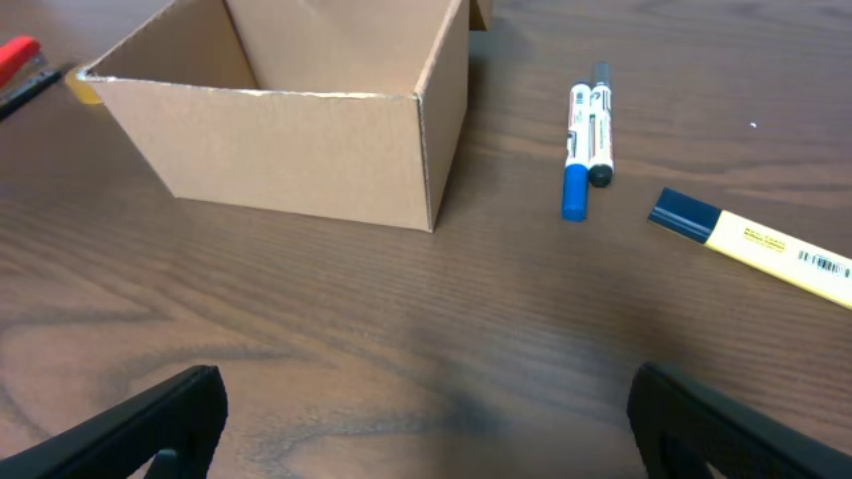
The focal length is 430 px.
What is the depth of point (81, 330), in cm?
24.5
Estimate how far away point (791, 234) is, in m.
0.252
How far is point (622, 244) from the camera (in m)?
0.257
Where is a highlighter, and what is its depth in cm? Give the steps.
Pixel: (796, 261)
Edges: (749, 264), (765, 227)
Size in the image = sqrt((765 - 749)^2 + (264 - 227)^2) = 40 px
Real size: about 2.2 cm
Depth = focal length * real size / size in the image = 430 * 2.2 / 40 = 23.7 cm
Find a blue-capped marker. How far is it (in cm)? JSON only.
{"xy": [575, 186], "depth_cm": 27.0}
